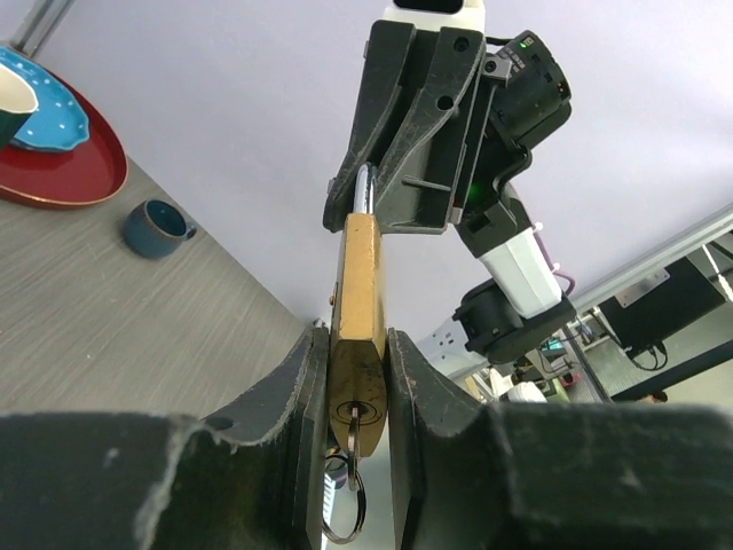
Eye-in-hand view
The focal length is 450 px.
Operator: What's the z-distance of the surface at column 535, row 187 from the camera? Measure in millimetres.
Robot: Around 818 millimetres.
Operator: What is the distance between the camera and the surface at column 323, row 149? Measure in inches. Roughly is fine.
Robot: Around 32 inches.
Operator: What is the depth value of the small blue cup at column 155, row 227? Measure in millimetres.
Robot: Around 662 millimetres.
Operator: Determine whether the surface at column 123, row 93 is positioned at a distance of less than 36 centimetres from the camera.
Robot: No.
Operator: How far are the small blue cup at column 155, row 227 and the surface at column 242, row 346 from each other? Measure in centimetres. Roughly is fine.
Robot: Around 24 centimetres.
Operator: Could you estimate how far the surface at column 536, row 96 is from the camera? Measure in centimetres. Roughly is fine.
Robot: Around 32 centimetres.
